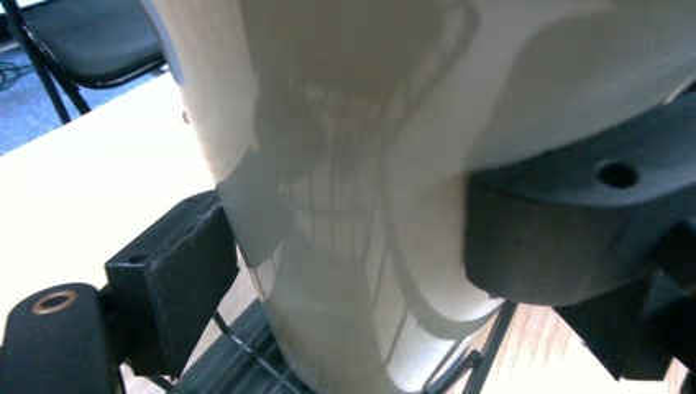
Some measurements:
1. Could you check which is nearer to the camera, the spot at pixel (240, 361) or the spot at pixel (63, 138)?
spot at pixel (240, 361)
2. I want to know how far the spot at pixel (332, 87) is from the camera. [cm] Just the number.
4.5
3. how far away is the spot at pixel (166, 207) from the spot at pixel (445, 79)
[cm] Just the number.
24.8
4. At what distance from the camera does the spot at pixel (166, 207) appear? [cm] Just the number.
24.8
5. Please estimate how far the spot at pixel (545, 360) lies from the spot at pixel (73, 201). [cm] Just the number.
31.6
